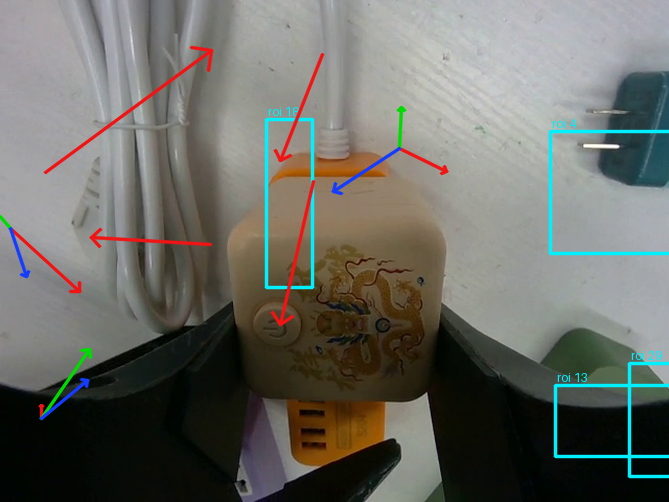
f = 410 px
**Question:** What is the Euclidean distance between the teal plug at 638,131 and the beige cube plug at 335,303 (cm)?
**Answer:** 13.4

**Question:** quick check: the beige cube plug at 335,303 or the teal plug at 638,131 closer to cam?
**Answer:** beige cube plug

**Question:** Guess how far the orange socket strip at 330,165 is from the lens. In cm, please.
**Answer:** 16.0

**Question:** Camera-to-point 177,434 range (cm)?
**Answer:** 7.4

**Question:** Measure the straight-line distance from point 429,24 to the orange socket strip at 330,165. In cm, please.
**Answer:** 6.6

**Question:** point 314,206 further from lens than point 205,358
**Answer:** Yes.

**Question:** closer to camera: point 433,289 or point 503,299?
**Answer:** point 433,289

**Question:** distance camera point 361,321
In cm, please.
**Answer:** 10.9

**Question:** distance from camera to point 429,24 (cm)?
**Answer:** 15.7

